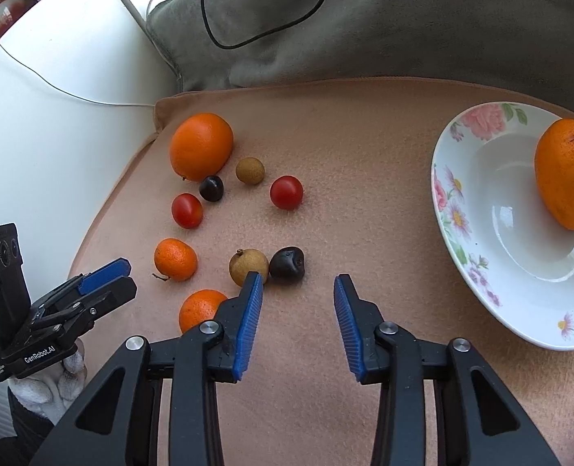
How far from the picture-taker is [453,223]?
110 millimetres

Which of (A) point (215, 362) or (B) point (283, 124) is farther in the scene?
(B) point (283, 124)

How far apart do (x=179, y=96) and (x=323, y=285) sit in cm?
38.8

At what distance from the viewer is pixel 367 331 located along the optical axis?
0.08 metres

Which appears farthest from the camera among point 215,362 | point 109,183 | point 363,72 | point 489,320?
point 109,183

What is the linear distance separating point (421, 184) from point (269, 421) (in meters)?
0.18

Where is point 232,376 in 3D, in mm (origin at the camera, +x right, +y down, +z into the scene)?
(-17, 44, 67)

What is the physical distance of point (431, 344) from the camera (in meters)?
0.07

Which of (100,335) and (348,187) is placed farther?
(100,335)

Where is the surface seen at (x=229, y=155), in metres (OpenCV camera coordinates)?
(-0.063, -0.083, 0.258)

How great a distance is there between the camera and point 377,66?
0.636 ft

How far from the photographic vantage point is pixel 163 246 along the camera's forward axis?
188 mm

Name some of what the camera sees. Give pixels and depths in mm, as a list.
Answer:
- plate [460,219]: 113 mm
- dark fruit [286,263]: 154 mm

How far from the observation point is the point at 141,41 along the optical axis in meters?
0.29

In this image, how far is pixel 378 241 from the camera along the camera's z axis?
15.2 cm

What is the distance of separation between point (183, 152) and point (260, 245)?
0.420ft

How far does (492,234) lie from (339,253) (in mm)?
100

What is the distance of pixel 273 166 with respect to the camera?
0.741ft
